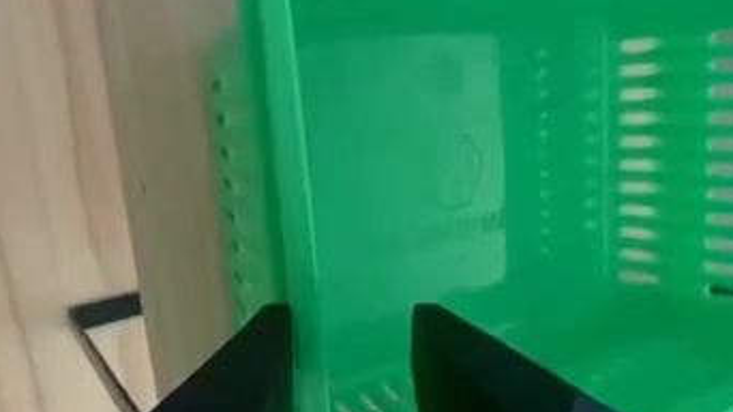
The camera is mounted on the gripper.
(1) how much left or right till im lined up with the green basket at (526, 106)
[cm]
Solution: Something like 5.5 cm right.
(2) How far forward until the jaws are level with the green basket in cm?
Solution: Approximately 10.5 cm.
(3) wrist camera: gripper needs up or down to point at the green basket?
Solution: Up from the camera's view.
